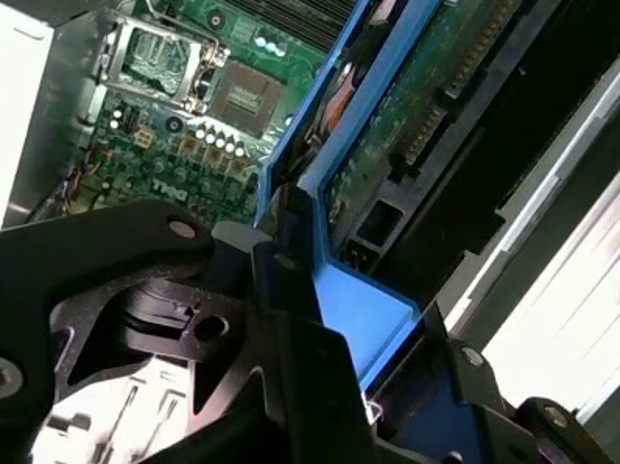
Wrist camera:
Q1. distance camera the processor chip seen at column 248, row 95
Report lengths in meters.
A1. Approx. 0.416 meters.

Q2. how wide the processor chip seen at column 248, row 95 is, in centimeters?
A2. Approx. 3.9 centimeters.

